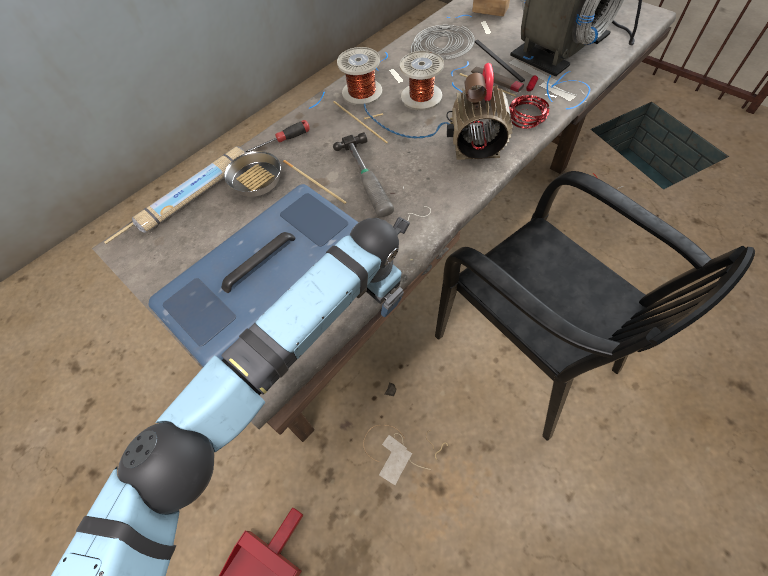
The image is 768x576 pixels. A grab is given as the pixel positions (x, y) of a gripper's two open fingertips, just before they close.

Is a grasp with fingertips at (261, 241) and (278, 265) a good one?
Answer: Yes

